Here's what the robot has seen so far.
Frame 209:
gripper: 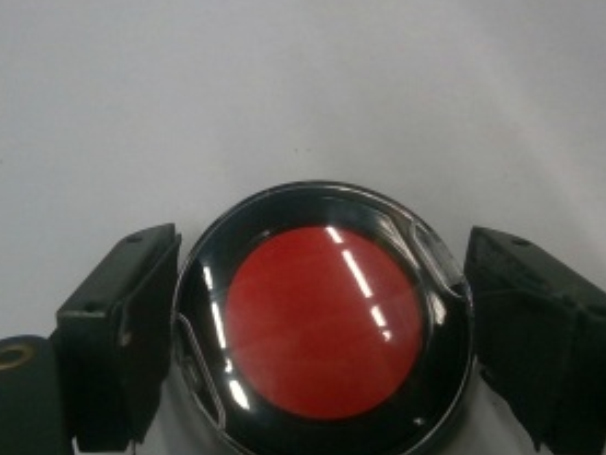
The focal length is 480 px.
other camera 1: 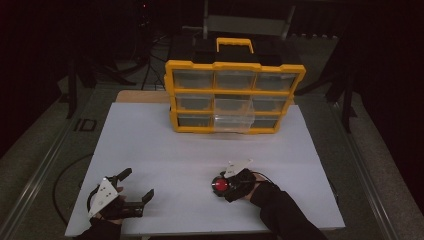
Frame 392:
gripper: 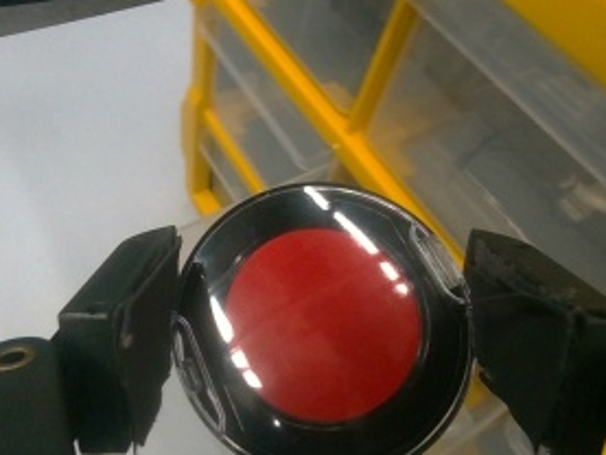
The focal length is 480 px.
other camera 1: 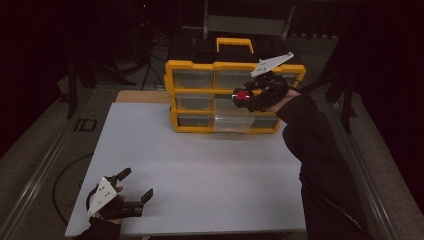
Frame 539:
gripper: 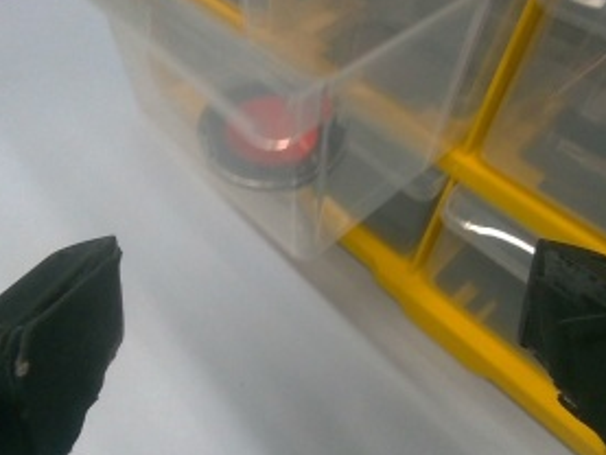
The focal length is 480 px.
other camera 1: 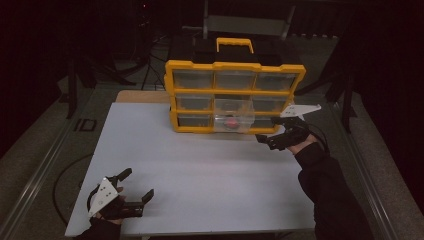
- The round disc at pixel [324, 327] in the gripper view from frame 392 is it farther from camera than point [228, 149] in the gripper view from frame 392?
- no
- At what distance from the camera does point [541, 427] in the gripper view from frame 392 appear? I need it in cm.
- about 7.5 centimetres
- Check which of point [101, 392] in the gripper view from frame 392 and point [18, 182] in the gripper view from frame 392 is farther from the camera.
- point [18, 182] in the gripper view from frame 392
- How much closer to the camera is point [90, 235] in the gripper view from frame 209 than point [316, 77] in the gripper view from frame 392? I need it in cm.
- 10.1 centimetres
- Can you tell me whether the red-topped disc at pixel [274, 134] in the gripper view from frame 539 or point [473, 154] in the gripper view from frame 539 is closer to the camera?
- the red-topped disc at pixel [274, 134] in the gripper view from frame 539
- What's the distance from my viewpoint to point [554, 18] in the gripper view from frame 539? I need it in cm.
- about 15.0 centimetres
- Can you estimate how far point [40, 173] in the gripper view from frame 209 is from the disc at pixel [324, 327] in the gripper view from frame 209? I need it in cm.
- about 8.3 centimetres
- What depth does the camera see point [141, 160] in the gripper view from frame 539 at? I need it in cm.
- about 36.0 centimetres
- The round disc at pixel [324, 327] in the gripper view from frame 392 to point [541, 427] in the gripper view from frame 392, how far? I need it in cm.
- about 3.7 centimetres
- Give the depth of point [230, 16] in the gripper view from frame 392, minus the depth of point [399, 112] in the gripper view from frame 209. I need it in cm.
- 10.8 centimetres
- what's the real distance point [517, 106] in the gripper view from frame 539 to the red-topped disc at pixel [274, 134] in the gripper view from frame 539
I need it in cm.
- about 10.7 centimetres
